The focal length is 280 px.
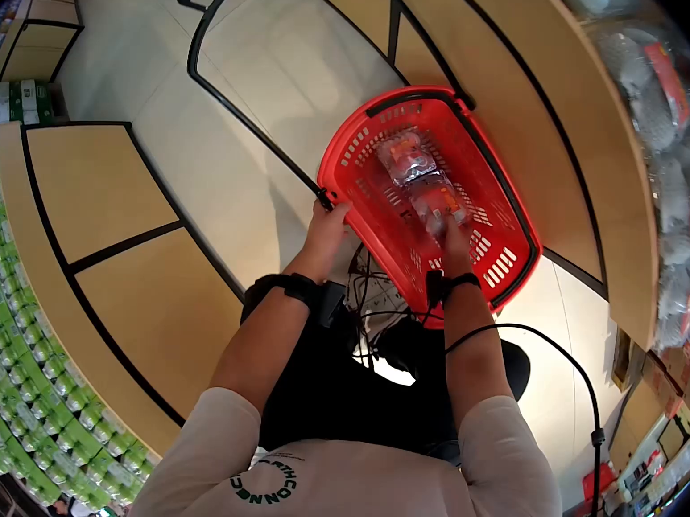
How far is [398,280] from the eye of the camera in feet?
1.719

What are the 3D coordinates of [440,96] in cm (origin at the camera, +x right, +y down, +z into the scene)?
(17.5, -29.2, 40.9)

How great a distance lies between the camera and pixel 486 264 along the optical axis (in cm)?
61.7

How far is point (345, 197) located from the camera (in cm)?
50.6

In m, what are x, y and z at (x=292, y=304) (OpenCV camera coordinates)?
(-0.074, 0.065, 0.381)

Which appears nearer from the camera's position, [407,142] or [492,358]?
[492,358]

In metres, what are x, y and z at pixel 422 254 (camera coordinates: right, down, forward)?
(0.230, -0.013, 0.790)

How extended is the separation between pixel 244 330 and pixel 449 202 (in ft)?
1.680

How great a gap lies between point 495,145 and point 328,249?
36.0cm

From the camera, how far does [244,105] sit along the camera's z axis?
29.31 inches

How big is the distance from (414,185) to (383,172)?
11.5 centimetres

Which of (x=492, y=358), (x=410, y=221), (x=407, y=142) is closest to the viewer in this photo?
(x=492, y=358)

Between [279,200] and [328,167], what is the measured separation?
0.433m

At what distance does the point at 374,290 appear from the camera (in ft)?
2.971

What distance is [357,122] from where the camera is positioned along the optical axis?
0.450m

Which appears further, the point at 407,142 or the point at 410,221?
the point at 410,221

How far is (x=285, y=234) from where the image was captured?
899 mm

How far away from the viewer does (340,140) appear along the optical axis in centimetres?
46.2

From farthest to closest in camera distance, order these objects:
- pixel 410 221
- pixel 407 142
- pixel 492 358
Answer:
pixel 410 221 > pixel 407 142 > pixel 492 358

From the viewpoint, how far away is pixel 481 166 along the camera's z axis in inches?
18.94

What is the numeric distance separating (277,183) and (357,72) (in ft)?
1.461

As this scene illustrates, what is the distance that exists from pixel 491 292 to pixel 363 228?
1.061 feet
